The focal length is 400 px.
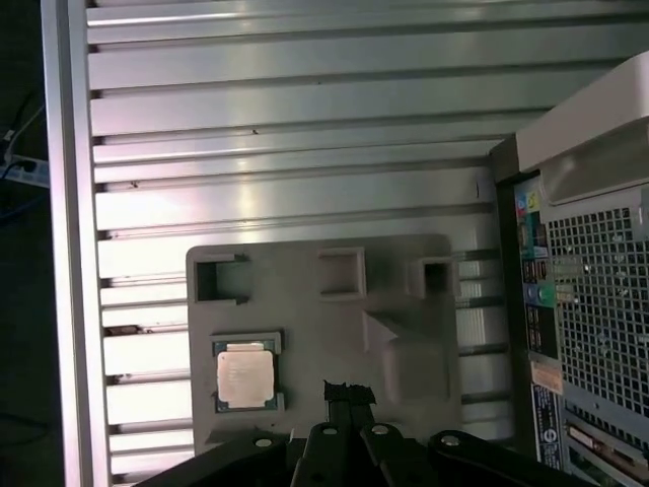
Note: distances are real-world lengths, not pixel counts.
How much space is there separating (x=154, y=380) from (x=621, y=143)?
1.169ft

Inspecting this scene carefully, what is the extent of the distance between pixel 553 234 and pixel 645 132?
0.100 m

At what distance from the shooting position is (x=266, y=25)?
13.45 inches

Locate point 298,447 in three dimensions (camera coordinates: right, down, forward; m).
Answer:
(-0.007, 0.057, 0.114)

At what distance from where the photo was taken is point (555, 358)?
0.284 meters

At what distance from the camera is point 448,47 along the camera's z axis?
344mm

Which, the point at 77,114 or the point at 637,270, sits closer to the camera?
the point at 637,270

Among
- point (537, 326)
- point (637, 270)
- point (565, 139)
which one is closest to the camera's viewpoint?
point (637, 270)

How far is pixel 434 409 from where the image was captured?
1.074 ft

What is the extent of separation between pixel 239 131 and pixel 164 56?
0.091 m

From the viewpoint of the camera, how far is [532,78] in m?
0.344

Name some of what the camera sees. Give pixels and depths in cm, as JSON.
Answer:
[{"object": "cpu", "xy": [245, 374], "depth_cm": 30.8}, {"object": "slatted table", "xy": [283, 123], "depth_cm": 34.0}, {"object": "grey fixture plate", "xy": [304, 314], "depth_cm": 32.6}]

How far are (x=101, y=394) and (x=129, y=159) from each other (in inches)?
7.67

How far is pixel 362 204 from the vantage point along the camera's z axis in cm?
33.8

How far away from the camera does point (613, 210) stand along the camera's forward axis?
0.219 m

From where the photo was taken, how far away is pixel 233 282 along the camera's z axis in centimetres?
32.7

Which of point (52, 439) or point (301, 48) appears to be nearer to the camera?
point (301, 48)

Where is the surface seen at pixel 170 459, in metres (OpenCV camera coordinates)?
(-0.124, 0.171, 0.325)
